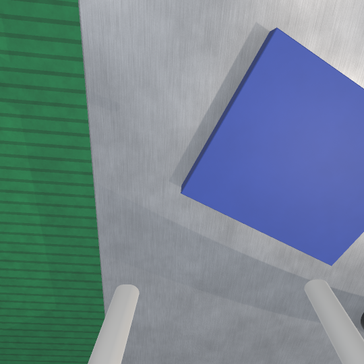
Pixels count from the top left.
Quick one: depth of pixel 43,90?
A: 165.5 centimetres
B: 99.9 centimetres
B

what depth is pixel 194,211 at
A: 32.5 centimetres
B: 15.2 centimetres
A

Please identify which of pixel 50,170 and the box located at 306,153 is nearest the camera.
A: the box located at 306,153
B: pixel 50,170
A

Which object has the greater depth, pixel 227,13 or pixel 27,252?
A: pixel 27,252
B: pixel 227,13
A

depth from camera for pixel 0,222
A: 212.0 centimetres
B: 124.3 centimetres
B

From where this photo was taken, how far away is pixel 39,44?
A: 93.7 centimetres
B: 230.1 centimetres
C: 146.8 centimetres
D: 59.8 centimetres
A

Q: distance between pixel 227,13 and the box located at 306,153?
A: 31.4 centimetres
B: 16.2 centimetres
B

